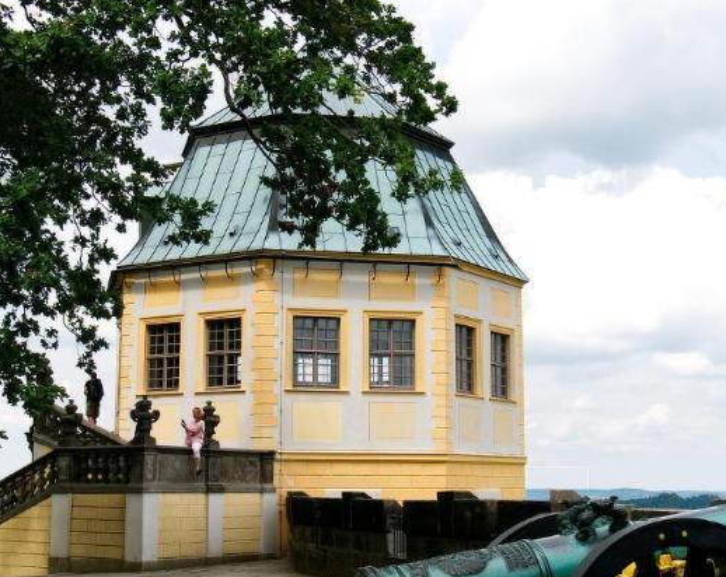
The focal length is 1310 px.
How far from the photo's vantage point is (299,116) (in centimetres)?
1334

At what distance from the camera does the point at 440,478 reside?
29.4m

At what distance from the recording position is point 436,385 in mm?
29624

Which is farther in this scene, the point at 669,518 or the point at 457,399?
the point at 457,399

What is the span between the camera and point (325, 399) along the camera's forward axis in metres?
29.2

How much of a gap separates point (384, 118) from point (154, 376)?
61.2 feet

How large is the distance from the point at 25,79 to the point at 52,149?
0.82 meters

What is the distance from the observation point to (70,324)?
44.8 feet

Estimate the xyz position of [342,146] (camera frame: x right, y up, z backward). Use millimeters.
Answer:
(-204, 1452, -13415)

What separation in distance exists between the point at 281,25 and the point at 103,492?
13.5 meters

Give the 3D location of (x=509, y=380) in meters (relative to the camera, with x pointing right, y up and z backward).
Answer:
(3.68, -2.30, -32.63)

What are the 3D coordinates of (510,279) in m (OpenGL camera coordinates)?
(3.73, 0.23, -32.81)

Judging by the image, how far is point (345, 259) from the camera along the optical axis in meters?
29.5

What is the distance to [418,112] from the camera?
1349cm

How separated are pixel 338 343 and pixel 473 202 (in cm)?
645

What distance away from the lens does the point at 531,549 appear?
5562 millimetres

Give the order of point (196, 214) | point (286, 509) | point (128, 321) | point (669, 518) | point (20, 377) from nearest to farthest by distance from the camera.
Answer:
1. point (669, 518)
2. point (20, 377)
3. point (196, 214)
4. point (286, 509)
5. point (128, 321)

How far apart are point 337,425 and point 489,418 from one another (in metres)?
4.39

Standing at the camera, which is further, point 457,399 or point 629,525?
point 457,399

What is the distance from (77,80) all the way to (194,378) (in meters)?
17.4

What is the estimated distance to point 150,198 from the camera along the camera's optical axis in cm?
1413

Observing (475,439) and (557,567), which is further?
(475,439)

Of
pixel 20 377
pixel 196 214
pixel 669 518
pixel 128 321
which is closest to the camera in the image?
pixel 669 518
